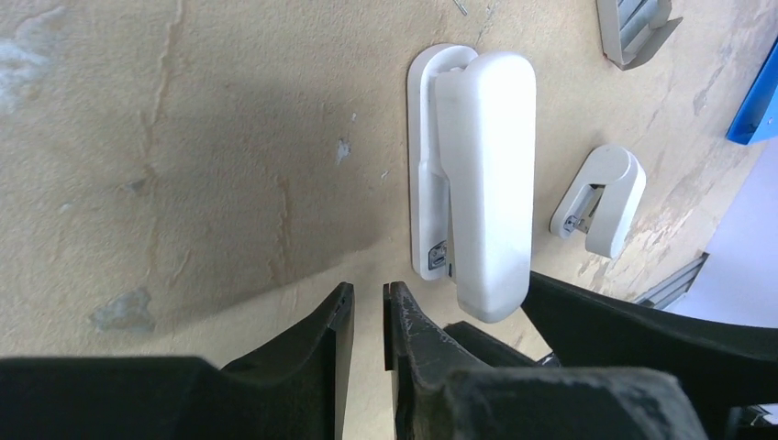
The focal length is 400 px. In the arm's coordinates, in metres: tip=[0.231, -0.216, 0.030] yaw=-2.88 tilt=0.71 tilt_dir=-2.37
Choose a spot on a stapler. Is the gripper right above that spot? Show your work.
Stapler: pixel (598, 206)
Going straight down, the gripper lands at: (343, 262)
Offset right in the picture ≈ 0.166 m
Offset up in the picture ≈ -0.013 m (measured in the arm's xy plane; from this camera angle, the point appears above the landing spot)
Picture right, in the arm's axes = (cos(yaw), sin(yaw)) = (cos(-2.88), sin(-2.88)) = (-0.966, -0.259)
Picture up, in the arm's axes = (-sin(yaw), cos(yaw)) = (0.259, -0.966)
Move = offset right × picture right + offset up × picture up = 0.166 × (-0.966, -0.259) + (-0.013) × (0.259, -0.966) = (-0.164, -0.030) m
Target = tip + move = (0.231, -0.216) + (-0.164, -0.030) = (0.067, -0.246) m
Length of the move = √((-0.164)² + (-0.030)²) = 0.167 m
Lined up (within 0.02 m)? 0.167 ≥ 0.02, so no
